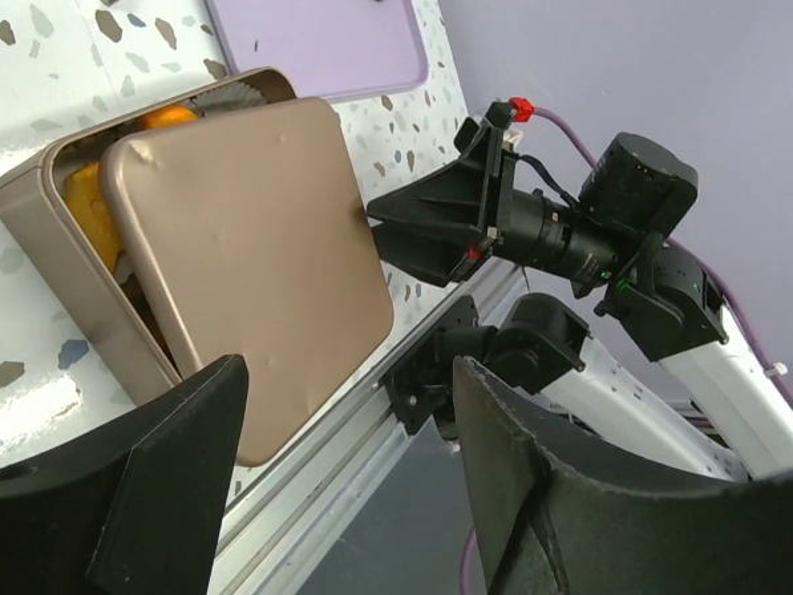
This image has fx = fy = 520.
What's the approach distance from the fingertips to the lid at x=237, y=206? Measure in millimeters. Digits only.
141
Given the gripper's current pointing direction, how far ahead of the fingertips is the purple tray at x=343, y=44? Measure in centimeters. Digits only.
42.0
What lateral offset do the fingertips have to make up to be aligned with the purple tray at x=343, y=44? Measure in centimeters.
2.1 to the left
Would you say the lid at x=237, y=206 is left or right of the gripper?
left
